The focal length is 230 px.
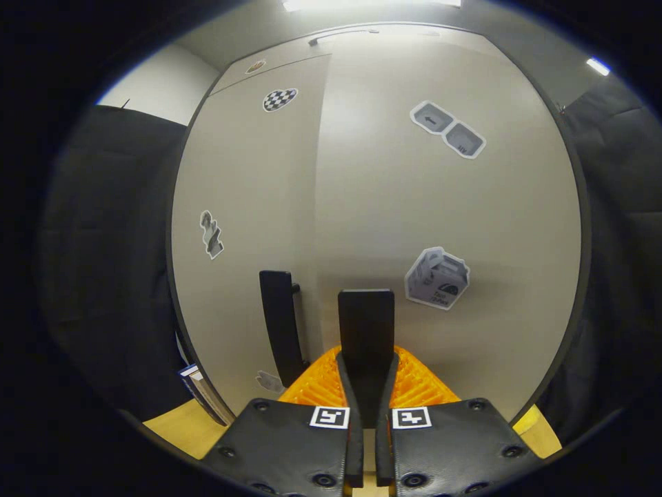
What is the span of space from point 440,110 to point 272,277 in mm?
247

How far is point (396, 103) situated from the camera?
17.6cm

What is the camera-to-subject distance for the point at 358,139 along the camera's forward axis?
0.628 ft

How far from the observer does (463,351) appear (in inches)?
7.05

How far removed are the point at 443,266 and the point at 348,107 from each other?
208 mm

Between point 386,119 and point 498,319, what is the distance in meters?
0.26

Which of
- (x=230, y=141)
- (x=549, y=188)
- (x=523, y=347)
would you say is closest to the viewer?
(x=549, y=188)

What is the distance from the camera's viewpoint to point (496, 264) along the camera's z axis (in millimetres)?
164

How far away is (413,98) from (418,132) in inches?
2.02

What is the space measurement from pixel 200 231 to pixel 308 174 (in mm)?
169

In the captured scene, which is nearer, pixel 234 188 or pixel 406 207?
pixel 406 207

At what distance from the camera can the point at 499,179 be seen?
0.508 ft

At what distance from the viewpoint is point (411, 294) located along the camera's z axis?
18.8 centimetres

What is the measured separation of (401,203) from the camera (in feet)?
0.61

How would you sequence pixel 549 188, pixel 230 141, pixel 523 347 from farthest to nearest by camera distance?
pixel 230 141, pixel 523 347, pixel 549 188

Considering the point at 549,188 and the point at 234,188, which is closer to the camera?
the point at 549,188

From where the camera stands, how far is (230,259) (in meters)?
0.25

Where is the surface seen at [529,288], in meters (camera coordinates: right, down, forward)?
(0.199, 0.047, 0.155)

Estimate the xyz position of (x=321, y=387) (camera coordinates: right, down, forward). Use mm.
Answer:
(-9, 83, 96)

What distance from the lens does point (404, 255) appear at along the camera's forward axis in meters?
0.19

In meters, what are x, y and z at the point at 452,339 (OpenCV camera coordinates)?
(0.119, 0.105, 0.181)

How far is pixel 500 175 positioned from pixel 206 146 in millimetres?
367

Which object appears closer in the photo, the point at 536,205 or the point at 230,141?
the point at 536,205
